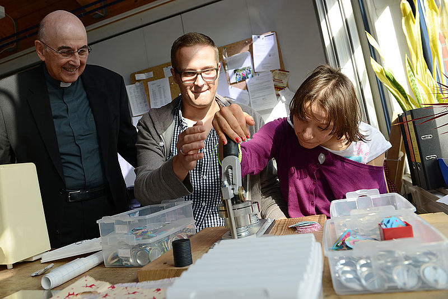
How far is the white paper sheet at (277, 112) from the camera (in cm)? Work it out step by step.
Edge pixels: (281, 100), (266, 121)
True size ≈ 24.2 cm
Size in the image = √((281 − 266)² + (121 − 100)²) = 26 px
Focal length ≈ 350 px
Distance = focal length × true size / size in the image = 350 × 24.2 / 26 = 325.8 cm
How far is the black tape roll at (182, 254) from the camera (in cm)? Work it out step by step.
Edge pixels: (181, 238), (184, 267)
True size ≈ 6.6 cm
Size in the image = √((184 − 181)² + (267 − 238)²) = 29 px
Distance = focal length × true size / size in the image = 350 × 6.6 / 29 = 79.7 cm
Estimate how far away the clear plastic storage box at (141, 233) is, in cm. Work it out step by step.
Edge pixels: (101, 245), (195, 225)
True size ≈ 26.9 cm
Size in the image = √((195 − 101)² + (245 − 225)²) = 96 px
Distance = focal length × true size / size in the image = 350 × 26.9 / 96 = 98.1 cm
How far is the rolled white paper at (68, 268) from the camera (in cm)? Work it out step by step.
Edge pixels: (41, 284), (102, 255)
True size ≈ 18.7 cm
Size in the image = √((102 − 41)² + (284 − 255)²) = 68 px
Distance = focal length × true size / size in the image = 350 × 18.7 / 68 = 96.2 cm
